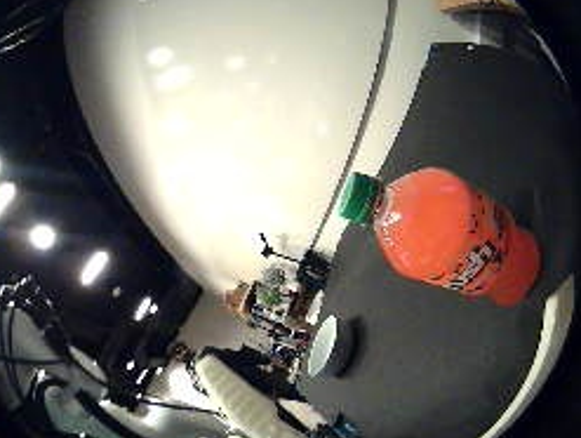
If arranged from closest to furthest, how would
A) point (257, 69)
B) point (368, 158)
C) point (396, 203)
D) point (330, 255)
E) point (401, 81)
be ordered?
point (396, 203), point (401, 81), point (257, 69), point (368, 158), point (330, 255)

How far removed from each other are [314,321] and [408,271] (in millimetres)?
1486

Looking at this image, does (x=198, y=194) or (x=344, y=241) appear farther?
(x=198, y=194)

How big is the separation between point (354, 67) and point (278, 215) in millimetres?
991

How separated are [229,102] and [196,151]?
0.491m

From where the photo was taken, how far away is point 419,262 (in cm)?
8.6

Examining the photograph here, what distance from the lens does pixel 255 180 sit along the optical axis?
111.5 cm

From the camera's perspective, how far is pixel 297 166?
3.066ft

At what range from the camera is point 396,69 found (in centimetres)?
46.0

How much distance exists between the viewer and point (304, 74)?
58.5 centimetres

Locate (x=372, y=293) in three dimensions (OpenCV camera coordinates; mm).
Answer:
(226, 200, 457)

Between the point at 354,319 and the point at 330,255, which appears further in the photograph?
the point at 330,255

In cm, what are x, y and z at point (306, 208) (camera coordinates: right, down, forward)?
(10.5, -6.6, 114.4)

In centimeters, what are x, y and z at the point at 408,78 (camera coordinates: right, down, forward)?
(43.3, -47.9, 46.7)

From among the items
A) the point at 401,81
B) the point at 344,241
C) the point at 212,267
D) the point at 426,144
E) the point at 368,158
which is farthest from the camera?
the point at 212,267

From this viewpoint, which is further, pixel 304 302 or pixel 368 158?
pixel 304 302

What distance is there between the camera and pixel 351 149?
2.561 feet

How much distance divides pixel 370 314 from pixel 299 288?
1362mm

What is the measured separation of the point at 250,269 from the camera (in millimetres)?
2306

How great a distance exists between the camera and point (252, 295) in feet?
8.579

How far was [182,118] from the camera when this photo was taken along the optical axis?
0.910 meters

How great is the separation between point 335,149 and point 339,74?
330mm

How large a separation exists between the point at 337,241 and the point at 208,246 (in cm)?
177.8
